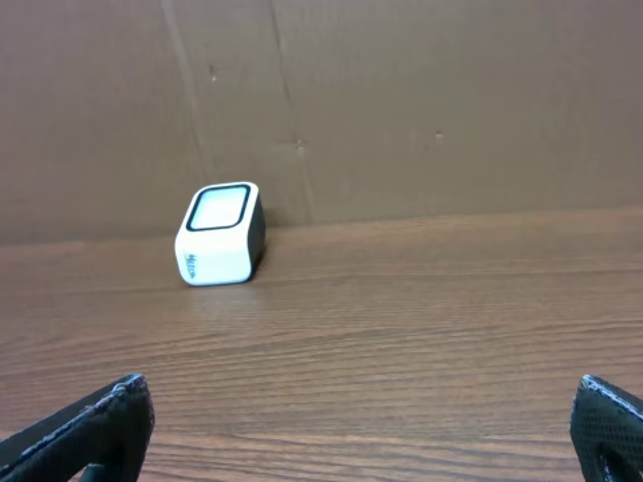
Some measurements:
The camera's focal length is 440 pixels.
Question: Depth check: which is nearer the camera, the surface at (565, 382) or the surface at (598, 125)? Reply in plain English.
Answer: The surface at (565, 382) is closer.

Question: Checking: how far is the surface at (571, 287) from my camera right now? Reply in plain English.
Answer: I'd say 413 mm.

Question: Give me the direct distance from the surface at (335, 103) to the surface at (484, 344). Reply in plain English.
Answer: About 370 mm.

Question: Tell me how far into the scene the surface at (335, 103) sits, measured from the camera. Reply in plain English.
Answer: Roughly 581 mm from the viewpoint.

Question: Is the surface at (484, 344) nearer to the point the photo was taken from than the surface at (204, 247)?
Answer: yes

